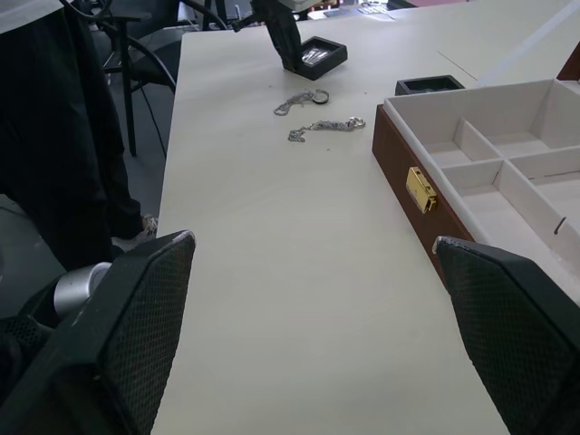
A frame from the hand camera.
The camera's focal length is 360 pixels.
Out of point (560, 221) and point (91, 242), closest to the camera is point (560, 221).
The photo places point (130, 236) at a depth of 120.7 cm.
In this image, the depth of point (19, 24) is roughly 61.4 cm.
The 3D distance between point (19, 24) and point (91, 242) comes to 52.0 cm.
